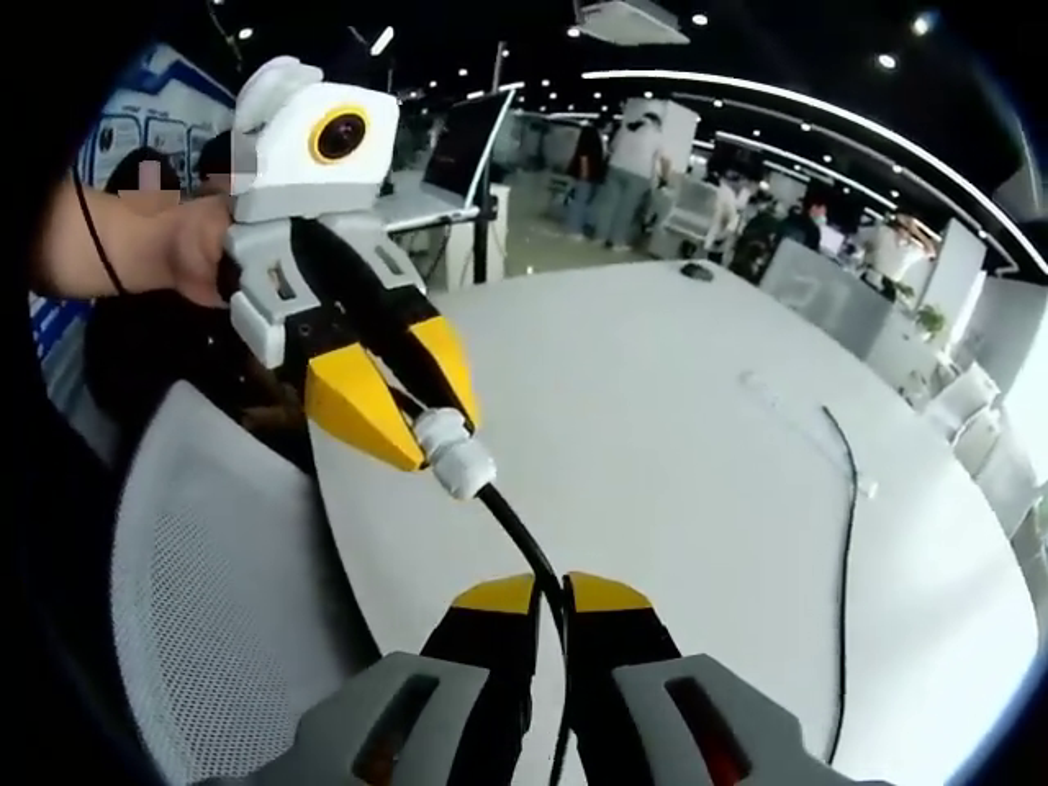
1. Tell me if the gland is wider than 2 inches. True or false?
False
